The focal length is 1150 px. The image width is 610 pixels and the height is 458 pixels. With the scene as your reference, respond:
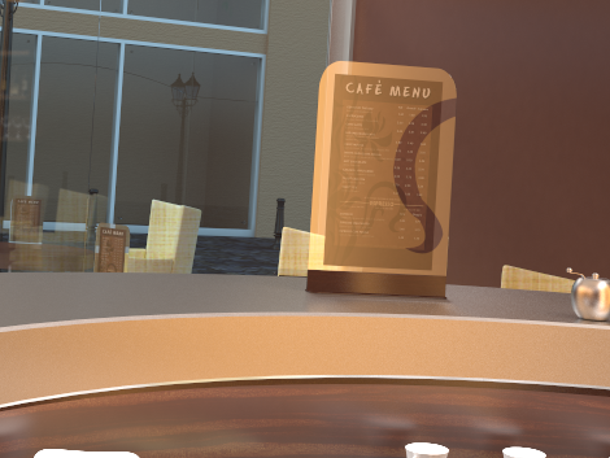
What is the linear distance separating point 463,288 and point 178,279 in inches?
23.1

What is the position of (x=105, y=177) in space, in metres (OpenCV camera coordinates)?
(-1.17, -0.30, 6.72)

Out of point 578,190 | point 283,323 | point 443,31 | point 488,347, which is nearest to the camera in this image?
point 283,323

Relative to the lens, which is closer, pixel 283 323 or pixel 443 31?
pixel 283 323

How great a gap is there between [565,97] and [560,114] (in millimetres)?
86

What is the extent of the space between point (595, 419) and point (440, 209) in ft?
1.46

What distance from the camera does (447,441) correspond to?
2063 millimetres

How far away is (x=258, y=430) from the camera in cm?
195

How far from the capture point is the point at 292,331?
1764 millimetres

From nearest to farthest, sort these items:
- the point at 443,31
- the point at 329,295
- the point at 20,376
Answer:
the point at 20,376, the point at 329,295, the point at 443,31

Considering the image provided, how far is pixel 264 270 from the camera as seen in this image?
726 centimetres

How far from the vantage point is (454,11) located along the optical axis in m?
6.37

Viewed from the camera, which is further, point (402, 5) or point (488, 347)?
point (402, 5)

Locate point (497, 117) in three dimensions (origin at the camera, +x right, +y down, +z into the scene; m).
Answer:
(0.99, -0.58, 6.00)

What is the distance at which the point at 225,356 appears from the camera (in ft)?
5.59

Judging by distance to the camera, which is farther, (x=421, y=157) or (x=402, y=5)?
(x=402, y=5)

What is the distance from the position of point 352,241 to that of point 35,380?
0.77 metres

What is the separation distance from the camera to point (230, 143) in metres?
7.08

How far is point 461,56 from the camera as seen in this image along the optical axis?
20.7ft

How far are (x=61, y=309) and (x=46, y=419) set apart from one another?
208mm

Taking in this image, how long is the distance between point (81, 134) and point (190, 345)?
514cm

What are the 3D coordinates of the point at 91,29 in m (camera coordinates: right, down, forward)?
(-1.25, -1.17, 6.60)

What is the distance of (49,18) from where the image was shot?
6.48m
